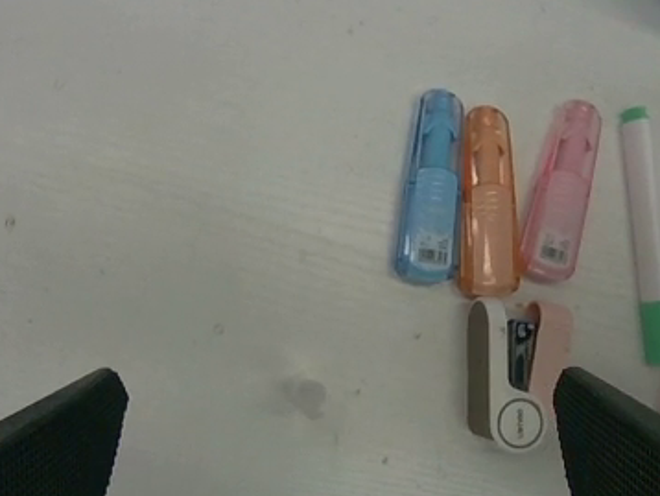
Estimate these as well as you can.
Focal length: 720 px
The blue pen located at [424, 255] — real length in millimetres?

85 millimeters

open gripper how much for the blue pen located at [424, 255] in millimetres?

23 millimeters

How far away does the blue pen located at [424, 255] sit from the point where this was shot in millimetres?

306 millimeters

